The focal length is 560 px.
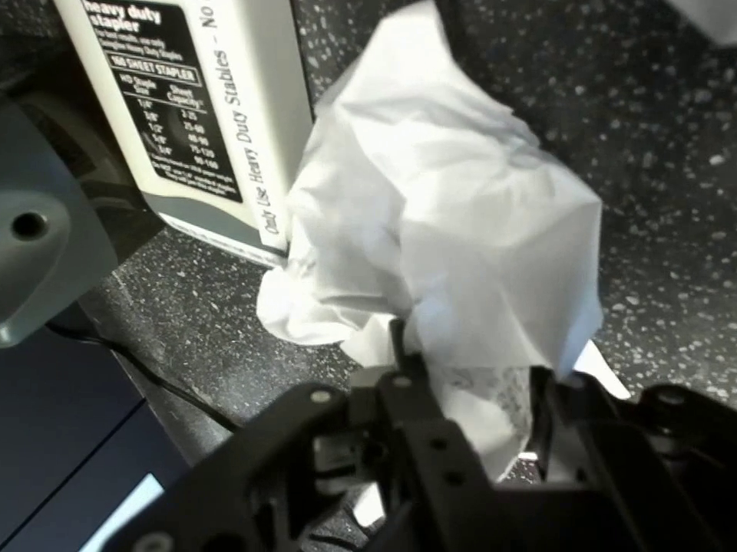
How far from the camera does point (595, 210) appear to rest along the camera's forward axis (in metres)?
0.130

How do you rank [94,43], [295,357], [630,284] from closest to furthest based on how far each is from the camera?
1. [630,284]
2. [94,43]
3. [295,357]

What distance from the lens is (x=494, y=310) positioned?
129mm

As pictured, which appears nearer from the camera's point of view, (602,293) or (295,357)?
(602,293)

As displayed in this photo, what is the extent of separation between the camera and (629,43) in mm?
115

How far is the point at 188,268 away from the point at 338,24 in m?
0.191

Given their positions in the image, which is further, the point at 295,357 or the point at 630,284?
the point at 295,357

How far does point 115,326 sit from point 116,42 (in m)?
0.331

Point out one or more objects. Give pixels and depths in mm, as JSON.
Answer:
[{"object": "stapler", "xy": [198, 123], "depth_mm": 176}, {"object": "tissue", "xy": [466, 206], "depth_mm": 128}]

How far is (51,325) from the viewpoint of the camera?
45.6cm

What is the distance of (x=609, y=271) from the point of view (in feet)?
0.508

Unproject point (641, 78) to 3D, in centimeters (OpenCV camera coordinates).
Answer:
(5.6, -4.1, 11.9)

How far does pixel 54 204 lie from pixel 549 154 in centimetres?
17.7

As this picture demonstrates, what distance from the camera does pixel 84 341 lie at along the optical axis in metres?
0.479

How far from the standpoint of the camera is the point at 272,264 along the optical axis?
0.211 metres

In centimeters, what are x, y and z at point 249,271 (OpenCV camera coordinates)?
(-5.7, -0.2, 26.9)

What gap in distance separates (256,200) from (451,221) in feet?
0.267

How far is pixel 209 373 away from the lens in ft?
1.321
